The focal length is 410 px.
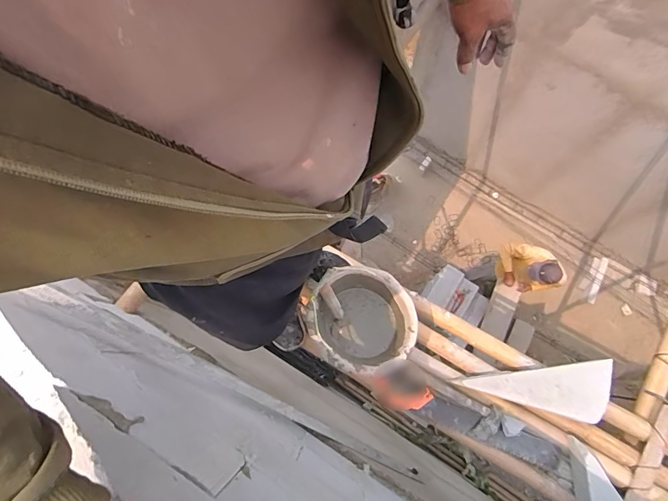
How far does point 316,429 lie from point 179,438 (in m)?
0.72

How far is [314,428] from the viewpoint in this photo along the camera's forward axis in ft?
4.12

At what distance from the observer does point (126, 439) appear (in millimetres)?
512

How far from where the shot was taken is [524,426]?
3.890 ft

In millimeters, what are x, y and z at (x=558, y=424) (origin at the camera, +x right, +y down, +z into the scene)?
(665, 516, 1218)

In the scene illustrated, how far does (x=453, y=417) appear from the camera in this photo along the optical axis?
3.939ft

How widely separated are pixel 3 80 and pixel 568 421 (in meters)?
1.46

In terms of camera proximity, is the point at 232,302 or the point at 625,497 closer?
the point at 232,302

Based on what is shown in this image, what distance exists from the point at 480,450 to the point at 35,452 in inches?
46.95

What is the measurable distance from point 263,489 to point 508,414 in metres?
0.84

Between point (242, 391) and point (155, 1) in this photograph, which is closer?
point (155, 1)

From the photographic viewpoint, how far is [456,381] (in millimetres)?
1210

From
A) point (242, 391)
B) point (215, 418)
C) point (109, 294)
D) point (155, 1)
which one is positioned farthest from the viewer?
point (109, 294)

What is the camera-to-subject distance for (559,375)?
3.924 feet

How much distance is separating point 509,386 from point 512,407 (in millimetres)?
89

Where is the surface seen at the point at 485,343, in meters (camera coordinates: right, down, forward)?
(0.478, 0.292, 1.298)

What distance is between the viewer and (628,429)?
4.038ft

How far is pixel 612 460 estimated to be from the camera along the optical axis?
119.6cm

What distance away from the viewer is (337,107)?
0.905 feet

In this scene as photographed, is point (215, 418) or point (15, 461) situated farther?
point (215, 418)

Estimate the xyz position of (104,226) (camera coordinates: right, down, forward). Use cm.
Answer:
(-10.4, -1.1, 18.7)

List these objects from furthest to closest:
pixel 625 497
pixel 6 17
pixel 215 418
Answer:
pixel 625 497 > pixel 215 418 > pixel 6 17

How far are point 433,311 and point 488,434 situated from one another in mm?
384
